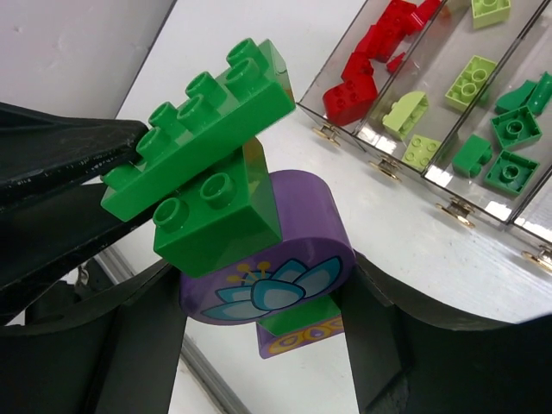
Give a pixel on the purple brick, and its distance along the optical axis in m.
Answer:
[302,224], 0.107 m

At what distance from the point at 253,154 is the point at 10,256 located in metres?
0.084

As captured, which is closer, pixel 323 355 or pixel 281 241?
pixel 281 241

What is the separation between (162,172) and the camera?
0.317 ft

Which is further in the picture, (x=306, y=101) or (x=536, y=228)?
(x=306, y=101)

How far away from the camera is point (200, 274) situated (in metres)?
0.106

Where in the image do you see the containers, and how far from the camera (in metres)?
[358, 129], 0.349 metres

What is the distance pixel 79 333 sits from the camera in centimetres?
6.4

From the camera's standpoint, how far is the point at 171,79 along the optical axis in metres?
0.595

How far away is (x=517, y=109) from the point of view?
309 millimetres

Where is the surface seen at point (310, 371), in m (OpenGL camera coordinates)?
(0.038, -0.189, -0.396)

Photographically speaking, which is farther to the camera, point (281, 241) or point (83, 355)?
point (281, 241)

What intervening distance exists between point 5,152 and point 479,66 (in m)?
0.389

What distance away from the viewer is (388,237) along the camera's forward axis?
375 millimetres

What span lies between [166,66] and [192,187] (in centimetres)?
59.0

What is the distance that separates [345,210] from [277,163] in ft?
0.385

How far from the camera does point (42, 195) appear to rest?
93mm

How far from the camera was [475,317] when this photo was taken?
0.235 feet

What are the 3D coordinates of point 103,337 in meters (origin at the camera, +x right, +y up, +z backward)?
(-0.037, -0.027, -0.072)

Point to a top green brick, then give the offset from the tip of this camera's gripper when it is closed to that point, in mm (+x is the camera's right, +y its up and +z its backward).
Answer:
[208, 113], offset (-13, 45, 58)
